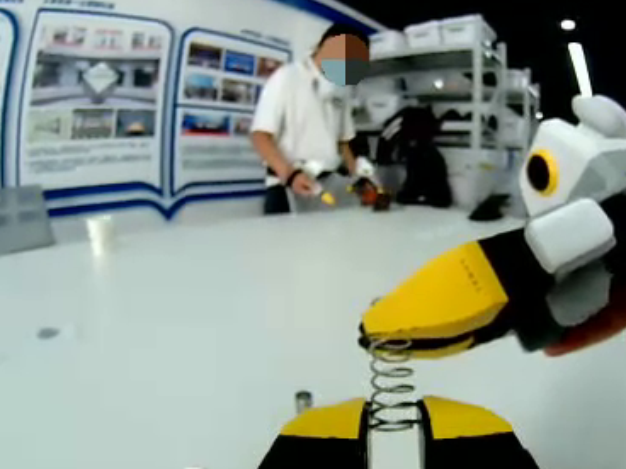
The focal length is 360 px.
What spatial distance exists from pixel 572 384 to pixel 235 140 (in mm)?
2532

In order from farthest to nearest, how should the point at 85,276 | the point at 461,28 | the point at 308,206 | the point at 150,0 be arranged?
1. the point at 461,28
2. the point at 150,0
3. the point at 308,206
4. the point at 85,276

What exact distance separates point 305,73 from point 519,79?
246.6cm

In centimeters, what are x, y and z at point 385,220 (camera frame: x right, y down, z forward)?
(26.8, -5.4, 132.2)

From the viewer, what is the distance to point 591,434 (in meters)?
0.19

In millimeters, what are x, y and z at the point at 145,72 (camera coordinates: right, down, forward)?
(-1085, -974, 1914)

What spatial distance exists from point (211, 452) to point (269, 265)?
0.49m

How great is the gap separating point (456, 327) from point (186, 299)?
48.3cm

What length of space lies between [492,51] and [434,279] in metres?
2.63

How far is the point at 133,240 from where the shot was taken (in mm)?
940

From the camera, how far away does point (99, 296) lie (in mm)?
514

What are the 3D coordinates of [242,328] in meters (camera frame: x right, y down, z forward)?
(-0.090, 0.116, 0.435)

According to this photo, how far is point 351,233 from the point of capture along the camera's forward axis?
1.04 m

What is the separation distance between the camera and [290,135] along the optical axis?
1.55m

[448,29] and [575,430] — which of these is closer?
[575,430]

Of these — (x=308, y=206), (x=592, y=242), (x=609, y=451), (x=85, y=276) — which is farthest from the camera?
(x=308, y=206)

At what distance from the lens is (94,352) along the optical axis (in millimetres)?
345

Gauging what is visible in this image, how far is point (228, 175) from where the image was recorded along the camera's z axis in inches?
99.71

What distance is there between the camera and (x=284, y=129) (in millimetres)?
1550

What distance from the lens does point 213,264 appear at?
0.71 m

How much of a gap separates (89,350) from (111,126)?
1931mm

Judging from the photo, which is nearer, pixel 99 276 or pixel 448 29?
pixel 99 276

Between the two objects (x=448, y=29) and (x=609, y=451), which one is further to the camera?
(x=448, y=29)
